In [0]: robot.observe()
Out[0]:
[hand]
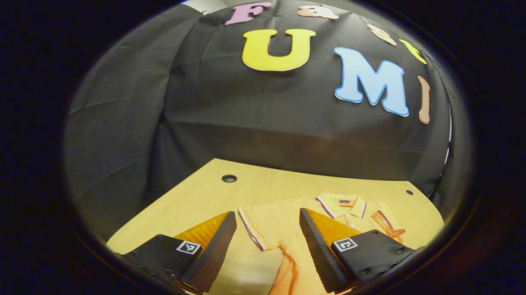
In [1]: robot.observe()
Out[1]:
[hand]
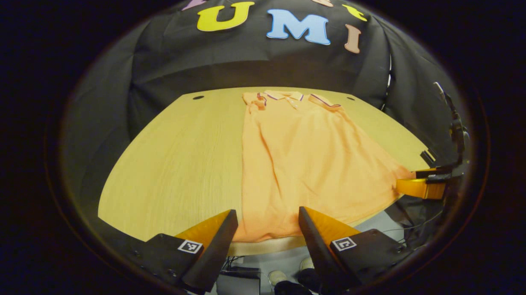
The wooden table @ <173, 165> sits 21.9 cm from the camera.
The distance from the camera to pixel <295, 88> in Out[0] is 50.8 cm.
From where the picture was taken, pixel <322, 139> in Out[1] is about 29.3 cm away.
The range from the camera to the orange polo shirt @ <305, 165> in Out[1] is 22.9 cm.
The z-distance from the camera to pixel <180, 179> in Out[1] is 19.6 cm.
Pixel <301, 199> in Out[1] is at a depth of 17.3 cm.
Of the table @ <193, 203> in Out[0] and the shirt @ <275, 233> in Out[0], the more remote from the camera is the table.
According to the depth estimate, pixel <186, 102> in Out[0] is 62.3 cm from the camera.
